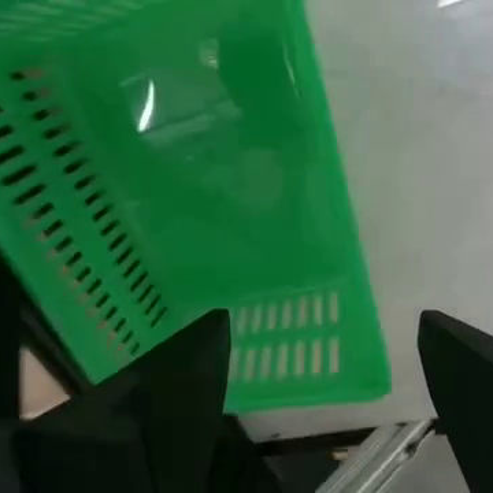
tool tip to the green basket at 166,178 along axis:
11 centimeters.
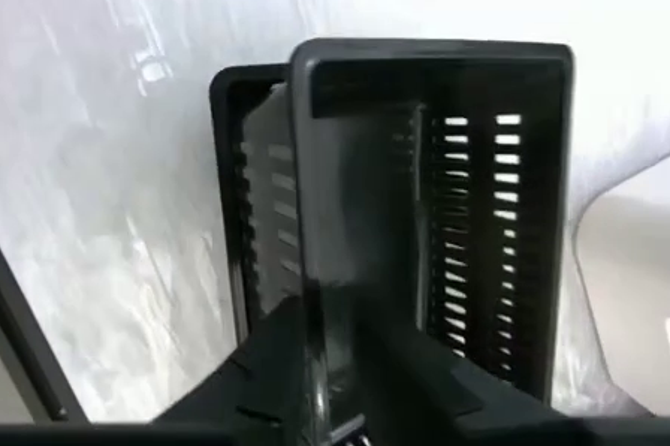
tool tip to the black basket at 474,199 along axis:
8 centimeters.
